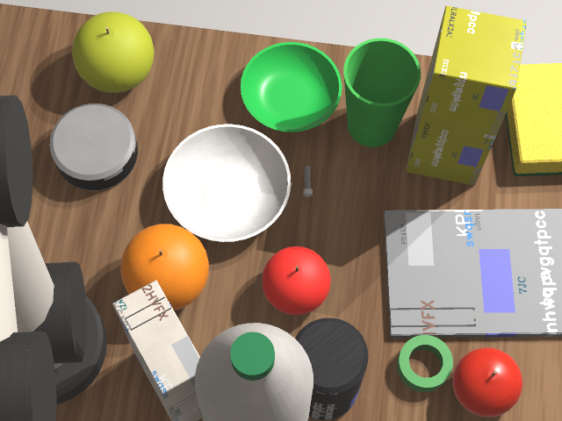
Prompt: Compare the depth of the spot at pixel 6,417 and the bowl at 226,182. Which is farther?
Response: bowl at 226,182

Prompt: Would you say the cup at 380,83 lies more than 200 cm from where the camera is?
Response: No

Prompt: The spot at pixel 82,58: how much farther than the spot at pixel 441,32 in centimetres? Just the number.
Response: 15.4

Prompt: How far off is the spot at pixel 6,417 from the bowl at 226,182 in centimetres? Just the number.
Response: 48.3

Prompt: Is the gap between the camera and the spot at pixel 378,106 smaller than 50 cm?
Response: No

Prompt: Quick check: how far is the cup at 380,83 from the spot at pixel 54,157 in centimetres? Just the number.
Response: 33.5

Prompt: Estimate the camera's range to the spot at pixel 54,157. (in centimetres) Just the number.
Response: 111.6

